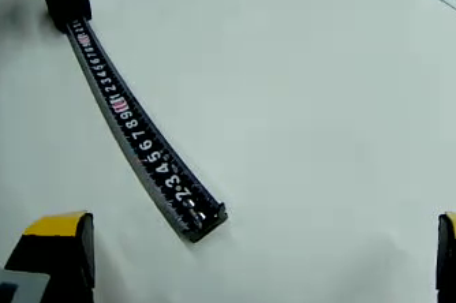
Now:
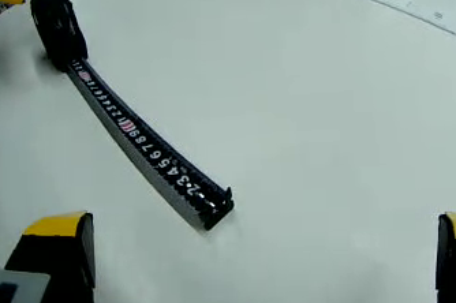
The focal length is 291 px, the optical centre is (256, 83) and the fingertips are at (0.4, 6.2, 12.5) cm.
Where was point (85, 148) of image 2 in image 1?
[74, 124]
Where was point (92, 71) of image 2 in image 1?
[92, 35]
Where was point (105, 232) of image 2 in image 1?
[103, 228]
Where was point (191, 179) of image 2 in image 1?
[182, 181]
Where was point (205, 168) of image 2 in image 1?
[197, 171]
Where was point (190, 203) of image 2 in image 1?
[177, 211]
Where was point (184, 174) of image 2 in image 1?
[175, 173]
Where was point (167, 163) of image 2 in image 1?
[157, 157]
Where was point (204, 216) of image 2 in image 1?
[190, 231]
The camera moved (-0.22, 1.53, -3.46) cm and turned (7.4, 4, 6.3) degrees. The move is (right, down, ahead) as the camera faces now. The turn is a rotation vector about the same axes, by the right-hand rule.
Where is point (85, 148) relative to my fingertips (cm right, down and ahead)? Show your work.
Same point in image 1: (74, 124)
Lens distortion: noticeable, but triangulation still works here
Without the rotation = (74, 124) rotated by (-7.4, -4, -6.3) degrees = (46, 189)
Parallax in y = 189 - 148 = 41 px
Pixels from centre = 189 - 83 = 106 px
Depth = (focal length · move down - pixels from centre · move ahead) / parallax = (291 · 1.53 - 106 · (-3.46)) / 41 = (445.23 - (-366.76)) / 41 = 811.99 / 41 = 19.8 cm
Right of the camera ≈ -13.6 cm
Down from the camera ≈ 5.1 cm
From the fingertips = (right, down, depth) - fingertips = (-13.6, 5.1, 19.8) - (0.4, 6.2, 12.5) = (-14.0, -1.1, 7.3) cm
Is that point where the fingertips would close? no
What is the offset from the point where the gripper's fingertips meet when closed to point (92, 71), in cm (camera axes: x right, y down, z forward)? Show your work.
Same point in image 1: (92, 35)
Lens distortion: noticeable, but triangulation still works here
Without the rotation = (92, 35) rotated by (-7.4, -4, -6.3) degrees = (63, 92)
Parallax in x = 63 - 92 = -29 px
Pixels from centre = 63 - 256 = -193 px
Depth = (focal length · move right - pixels from centre · move ahead) / parallax = (291 · (-0.22) - (-193) · (-3.46)) / (-29) = (-64.02 - 667.78) / (-29) = -731.8 / (-29) = 25.2 cm
Right of the camera ≈ -16.1 cm
Down from the camera ≈ -1.2 cm
From the fingertips = (right, down, depth) - fingertips = (-16.1, -1.2, 25.2) - (0.4, 6.2, 12.5) = (-16.5, -7.4, 12.7) cm
Is that point where the fingertips would close? no
